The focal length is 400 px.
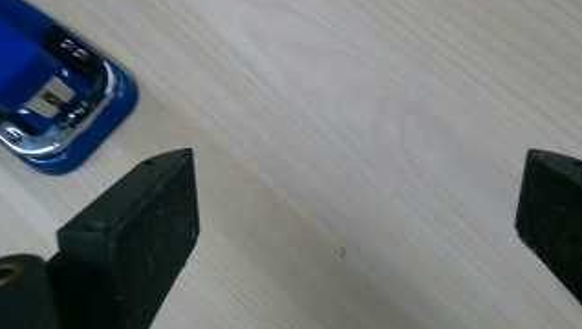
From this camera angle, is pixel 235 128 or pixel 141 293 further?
pixel 235 128

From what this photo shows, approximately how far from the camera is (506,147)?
18.7 cm

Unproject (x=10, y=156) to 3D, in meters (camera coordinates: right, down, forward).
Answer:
(-0.126, -0.004, 0.190)

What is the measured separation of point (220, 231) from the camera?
0.179 metres

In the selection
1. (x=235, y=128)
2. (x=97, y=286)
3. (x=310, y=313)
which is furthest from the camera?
(x=235, y=128)

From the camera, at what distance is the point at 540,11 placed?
8.10 inches

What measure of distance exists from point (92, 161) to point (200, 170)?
0.160 ft

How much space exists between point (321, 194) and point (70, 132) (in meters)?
0.112

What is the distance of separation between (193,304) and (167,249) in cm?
9.9

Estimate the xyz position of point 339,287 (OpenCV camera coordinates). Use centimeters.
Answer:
(2.1, 5.3, 17.3)

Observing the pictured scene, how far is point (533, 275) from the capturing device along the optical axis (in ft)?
0.566

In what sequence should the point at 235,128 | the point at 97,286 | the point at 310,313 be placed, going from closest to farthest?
the point at 97,286, the point at 310,313, the point at 235,128

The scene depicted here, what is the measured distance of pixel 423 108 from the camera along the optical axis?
0.632 ft

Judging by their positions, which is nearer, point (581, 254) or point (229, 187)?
point (581, 254)

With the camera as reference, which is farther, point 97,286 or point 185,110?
point 185,110

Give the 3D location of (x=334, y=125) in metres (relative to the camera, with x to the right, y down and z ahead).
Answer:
(0.021, -0.019, 0.191)

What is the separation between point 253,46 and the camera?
0.663 feet

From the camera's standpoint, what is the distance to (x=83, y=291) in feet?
0.223

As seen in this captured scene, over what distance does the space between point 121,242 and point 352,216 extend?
12.6 centimetres

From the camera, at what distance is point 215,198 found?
0.183 meters

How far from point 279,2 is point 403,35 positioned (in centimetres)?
6.8

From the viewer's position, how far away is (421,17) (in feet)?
0.675

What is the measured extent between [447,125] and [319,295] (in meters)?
0.101
